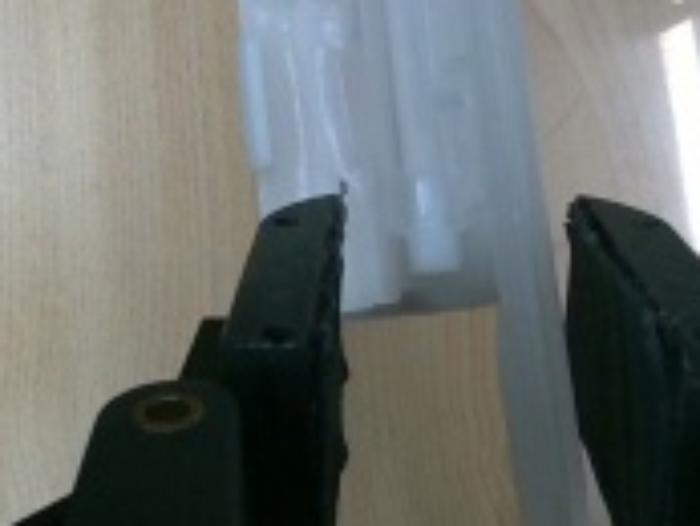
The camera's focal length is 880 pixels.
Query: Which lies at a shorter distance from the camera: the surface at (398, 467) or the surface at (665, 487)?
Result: surface at (665, 487)
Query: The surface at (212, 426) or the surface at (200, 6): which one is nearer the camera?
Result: surface at (212, 426)
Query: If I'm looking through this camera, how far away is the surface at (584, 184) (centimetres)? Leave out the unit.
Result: 17.2
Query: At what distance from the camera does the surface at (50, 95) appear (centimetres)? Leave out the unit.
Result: 19.2
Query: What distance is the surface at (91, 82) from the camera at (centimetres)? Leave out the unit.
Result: 19.0
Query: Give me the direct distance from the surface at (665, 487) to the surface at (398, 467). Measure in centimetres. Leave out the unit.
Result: 10.5
